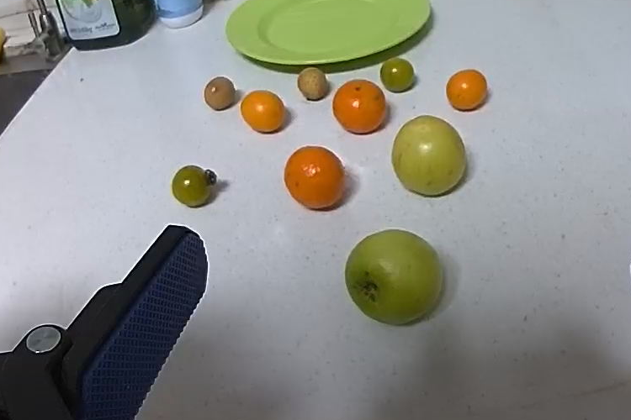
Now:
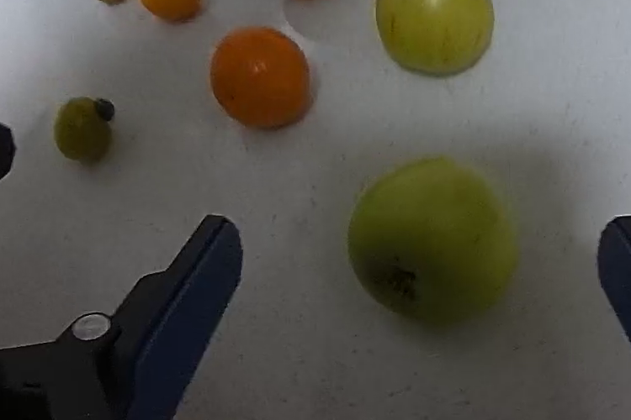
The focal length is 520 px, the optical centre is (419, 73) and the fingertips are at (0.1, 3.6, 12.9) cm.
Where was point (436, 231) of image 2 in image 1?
[390, 262]
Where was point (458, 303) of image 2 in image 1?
[400, 308]
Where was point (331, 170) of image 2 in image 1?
[348, 238]
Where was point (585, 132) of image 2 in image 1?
[510, 240]
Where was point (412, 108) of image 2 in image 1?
[405, 212]
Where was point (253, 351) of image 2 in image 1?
[277, 325]
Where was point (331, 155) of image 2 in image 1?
[350, 231]
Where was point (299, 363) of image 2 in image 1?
[303, 336]
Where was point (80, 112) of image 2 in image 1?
[193, 175]
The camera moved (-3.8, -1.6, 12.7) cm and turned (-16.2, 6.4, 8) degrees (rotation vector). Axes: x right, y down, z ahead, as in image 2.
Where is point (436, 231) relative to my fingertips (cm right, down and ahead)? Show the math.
Match in image 1: (390, 262)
Lens distortion: too large to triangulate
Estimated depth ≈ 12.7 cm
Right of the camera = (x − centre x) × depth / focal length = (436 − 419) × 12.7 / 520 = 0.4 cm
Down from the camera = (y − centre y) × depth / focal length = (231 − 73) × 12.7 / 520 = 3.9 cm
Offset = (right, down, depth) − fingertips = (0.4, 3.9, 12.7) − (0.1, 3.6, 12.9) = (0.3, 0.3, -0.2) cm
Would closing now pinch that exact spot? yes
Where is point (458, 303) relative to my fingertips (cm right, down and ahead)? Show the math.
Match in image 1: (400, 308)
Lens distortion: noticeable, but triangulation still works here
Corrected for the turn = (400, 308) rotated by (16.2, -6.4, -8) degrees = (366, 153)
Parallax in y = 153 − 303 = -150 px
Pixels from centre = 153 − 73 = 80 px
Depth = (focal length × move down − pixels from centre × move ahead) / parallax = (520 × (-1.6) − 80 × 12.7) / (-150) = (-832 − 1016) / (-150) = -1848 / (-150) = 12.3 cm
Right of the camera ≈ 1.0 cm
Down from the camera ≈ 5.9 cm
Offset = (right, down, depth) − fingertips = (1.0, 5.9, 12.3) − (0.1, 3.6, 12.9) = (0.9, 2.3, -0.6) cm
Would closing now pinch that exact spot? no
